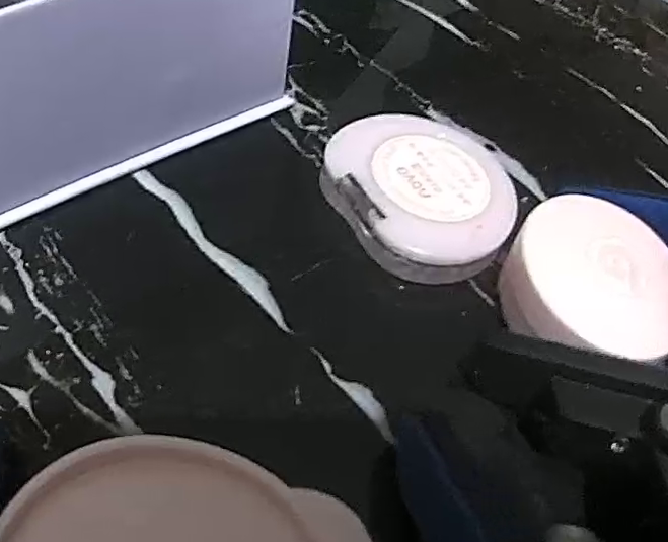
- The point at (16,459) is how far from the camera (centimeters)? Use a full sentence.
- The distance from the camera to the point at (16,459) is 11.0 centimetres.
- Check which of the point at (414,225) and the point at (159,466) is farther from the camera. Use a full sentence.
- Comparing how far the point at (414,225) and the point at (159,466) are from the camera, the farther is the point at (414,225).
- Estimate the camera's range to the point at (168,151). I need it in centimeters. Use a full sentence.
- In camera coordinates, the point at (168,151) has a depth of 17.0 centimetres.
